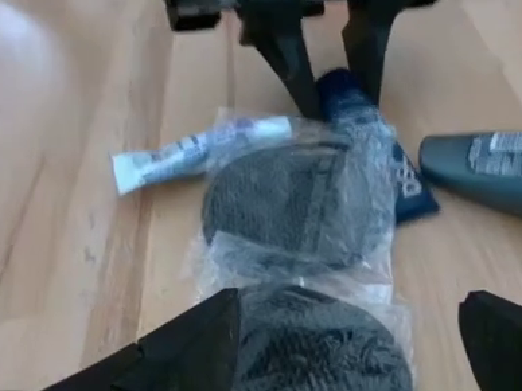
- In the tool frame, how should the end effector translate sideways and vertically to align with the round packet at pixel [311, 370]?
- Left 0.3 inches, down 2.3 inches.
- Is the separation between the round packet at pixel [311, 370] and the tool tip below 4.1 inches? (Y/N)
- Y.
